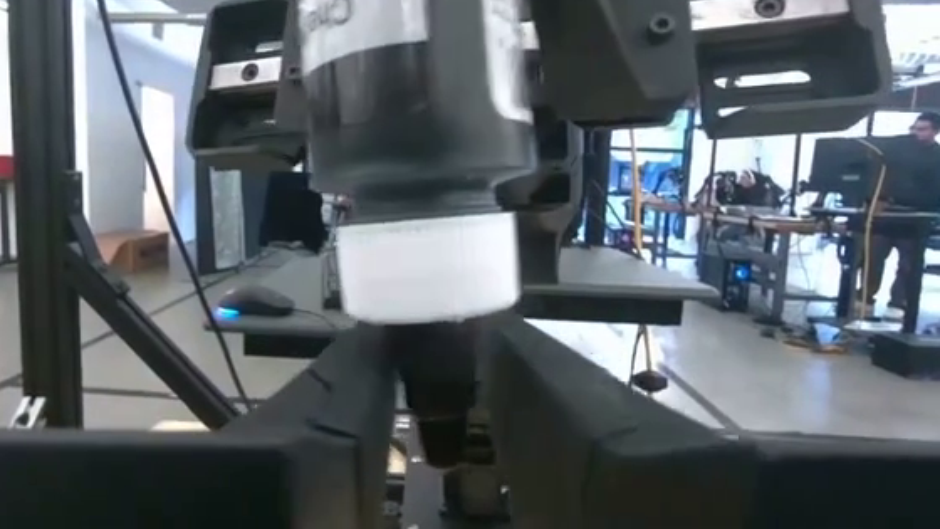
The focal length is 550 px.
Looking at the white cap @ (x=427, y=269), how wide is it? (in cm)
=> approximately 1.6 cm
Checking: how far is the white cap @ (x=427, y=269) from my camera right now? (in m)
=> approximately 0.089 m
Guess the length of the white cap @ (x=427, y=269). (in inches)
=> approximately 1.2 in
